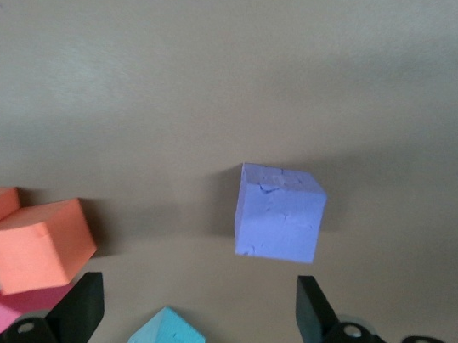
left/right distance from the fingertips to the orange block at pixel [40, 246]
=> Seen from the wrist camera, the orange block at pixel [40, 246] is offset from the fingertips by 6 inches left.
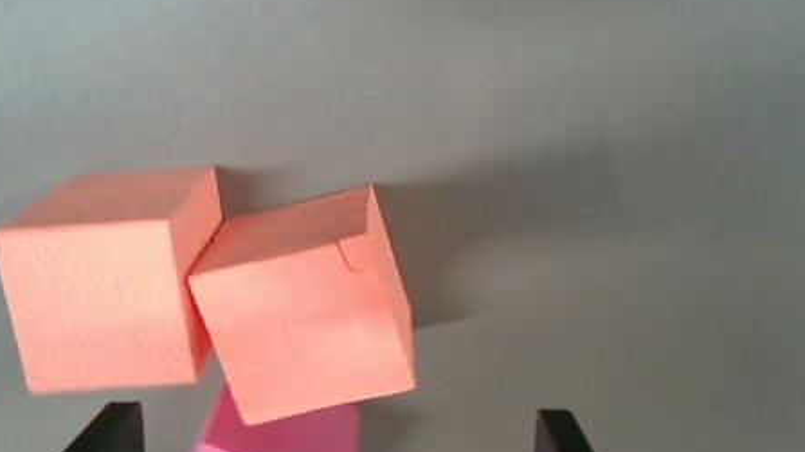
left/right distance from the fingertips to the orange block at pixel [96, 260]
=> Seen from the wrist camera, the orange block at pixel [96, 260] is offset from the fingertips by 3 inches left.
